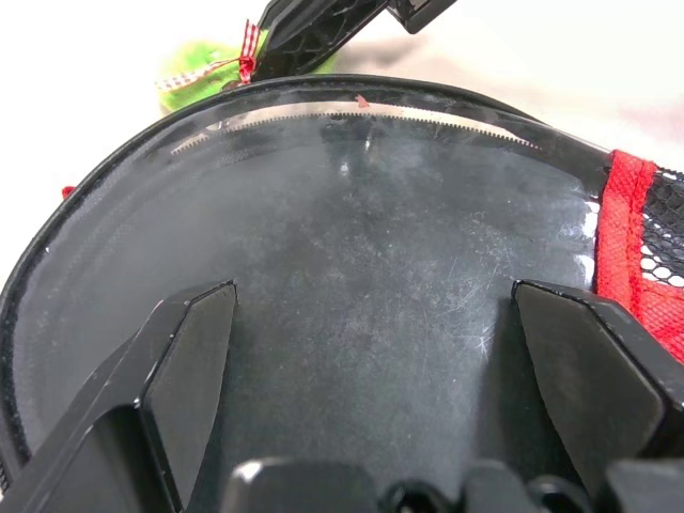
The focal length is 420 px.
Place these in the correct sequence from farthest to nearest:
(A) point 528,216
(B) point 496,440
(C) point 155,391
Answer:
1. (A) point 528,216
2. (B) point 496,440
3. (C) point 155,391

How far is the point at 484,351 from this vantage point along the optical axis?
101mm

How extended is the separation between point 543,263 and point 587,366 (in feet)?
0.149

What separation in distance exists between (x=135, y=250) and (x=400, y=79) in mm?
109

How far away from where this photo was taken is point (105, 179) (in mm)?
132

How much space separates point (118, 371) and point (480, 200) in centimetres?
10.5

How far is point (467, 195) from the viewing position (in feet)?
0.424

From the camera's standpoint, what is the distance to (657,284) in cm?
10.6

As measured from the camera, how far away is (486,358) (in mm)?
100

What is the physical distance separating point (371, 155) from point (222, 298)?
0.074m

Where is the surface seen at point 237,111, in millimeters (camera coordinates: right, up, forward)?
(-38, 52, 150)

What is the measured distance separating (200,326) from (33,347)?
0.190ft

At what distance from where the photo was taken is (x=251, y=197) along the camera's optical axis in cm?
13.4

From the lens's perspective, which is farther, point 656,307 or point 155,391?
point 656,307

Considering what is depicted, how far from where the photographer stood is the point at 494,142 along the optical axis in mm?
139

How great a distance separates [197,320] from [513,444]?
0.071m

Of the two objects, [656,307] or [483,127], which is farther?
[483,127]

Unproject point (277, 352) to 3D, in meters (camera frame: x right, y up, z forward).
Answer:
(-0.016, -0.023, 0.103)

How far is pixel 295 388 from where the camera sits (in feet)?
0.322

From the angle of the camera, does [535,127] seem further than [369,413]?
Yes

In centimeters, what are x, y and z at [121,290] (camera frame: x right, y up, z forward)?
(-6.2, -0.9, 11.6)

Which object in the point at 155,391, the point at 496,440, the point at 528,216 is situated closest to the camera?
the point at 155,391

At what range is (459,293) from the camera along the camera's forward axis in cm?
11.0
